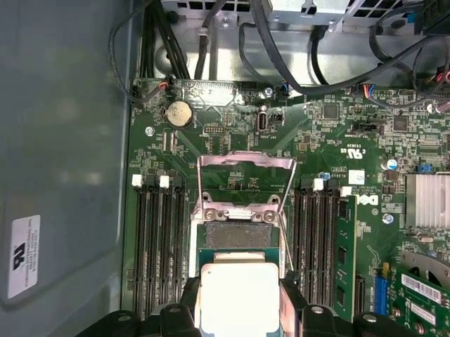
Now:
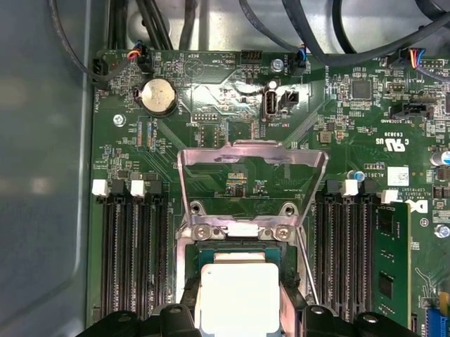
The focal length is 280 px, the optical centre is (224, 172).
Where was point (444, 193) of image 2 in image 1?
[390, 190]
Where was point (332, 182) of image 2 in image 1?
[304, 180]
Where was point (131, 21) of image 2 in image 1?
[157, 53]
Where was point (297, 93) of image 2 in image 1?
[281, 114]
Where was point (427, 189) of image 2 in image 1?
[377, 187]
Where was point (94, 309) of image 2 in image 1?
[128, 270]
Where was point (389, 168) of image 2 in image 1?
[349, 170]
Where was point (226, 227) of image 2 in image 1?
[227, 212]
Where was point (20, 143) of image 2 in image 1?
[93, 149]
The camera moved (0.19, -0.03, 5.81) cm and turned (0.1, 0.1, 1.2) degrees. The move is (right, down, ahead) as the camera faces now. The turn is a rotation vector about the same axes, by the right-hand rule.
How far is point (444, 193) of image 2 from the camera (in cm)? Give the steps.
Same point in image 1: (390, 190)
Lens distortion: small
With the camera's turn undone = (390, 190) rotated by (-0.1, -0.1, -1.2) degrees = (390, 187)
Disparity in x = 390 - 444 = -54 px
Pixels from centre = 390 - 224 = 166 px
Depth = (focal length * move right - pixels from centre * move ahead) / disparity = (280 * 0.19 - 166 * 5.81) / (-54) = (53.2 - 964.46) / (-54) = -911.26 / (-54) = 16.9 cm
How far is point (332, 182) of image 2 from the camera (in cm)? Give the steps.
Same point in image 1: (304, 180)
Lens distortion: small
With the camera's turn undone = (304, 180) rotated by (-0.1, -0.1, -1.2) degrees = (304, 179)
Disparity in x = 304 - 332 = -28 px
Pixels from centre = 304 - 224 = 80 px
Depth = (focal length * move right - pixels from centre * move ahead) / disparity = (280 * 0.19 - 80 * 5.81) / (-28) = (53.2 - 464.8) / (-28) = -411.6 / (-28) = 14.7 cm
